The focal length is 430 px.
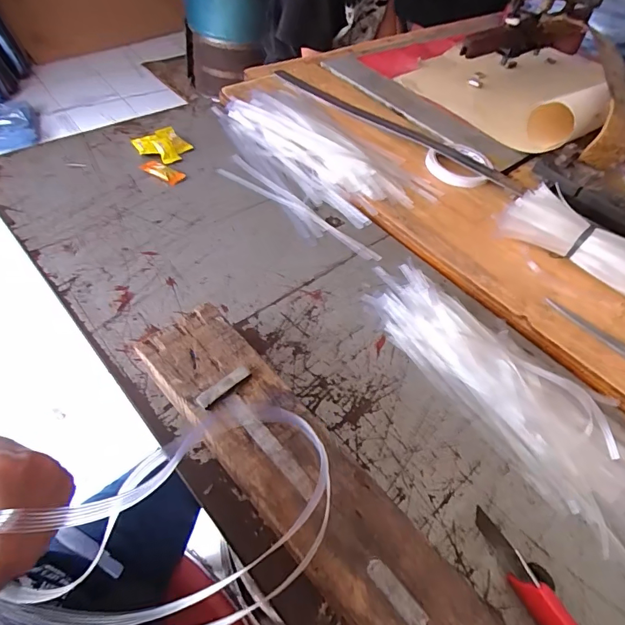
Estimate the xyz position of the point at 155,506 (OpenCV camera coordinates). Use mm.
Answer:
(-189, 235, 518)

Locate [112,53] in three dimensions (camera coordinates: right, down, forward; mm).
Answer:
(-1061, -1370, 2270)

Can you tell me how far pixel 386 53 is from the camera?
0.847m

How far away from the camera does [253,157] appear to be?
1.949 feet

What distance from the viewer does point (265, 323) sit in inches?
16.77

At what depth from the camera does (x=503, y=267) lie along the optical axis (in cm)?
51.2

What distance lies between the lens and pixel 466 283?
49.7 centimetres

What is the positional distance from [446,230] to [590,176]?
27.0 cm

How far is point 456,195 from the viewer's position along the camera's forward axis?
584 mm

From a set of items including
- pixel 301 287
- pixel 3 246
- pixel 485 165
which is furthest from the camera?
pixel 3 246

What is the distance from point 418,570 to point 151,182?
0.493 meters

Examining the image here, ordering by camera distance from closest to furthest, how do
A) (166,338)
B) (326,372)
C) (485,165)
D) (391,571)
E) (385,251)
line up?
1. (391,571)
2. (166,338)
3. (326,372)
4. (385,251)
5. (485,165)

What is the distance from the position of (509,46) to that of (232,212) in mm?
626

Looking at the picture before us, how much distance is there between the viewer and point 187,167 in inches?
21.99

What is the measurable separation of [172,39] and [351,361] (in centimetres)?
262.3

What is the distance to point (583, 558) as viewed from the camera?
327 mm

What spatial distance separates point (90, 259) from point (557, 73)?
100.9 cm

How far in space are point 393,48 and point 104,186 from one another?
0.666 meters

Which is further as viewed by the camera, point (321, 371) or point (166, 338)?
point (321, 371)

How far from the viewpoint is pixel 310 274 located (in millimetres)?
473

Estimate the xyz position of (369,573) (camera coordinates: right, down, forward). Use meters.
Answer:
(0.035, 0.160, 0.264)

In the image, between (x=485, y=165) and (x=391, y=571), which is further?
(x=485, y=165)

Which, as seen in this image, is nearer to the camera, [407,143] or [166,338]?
[166,338]
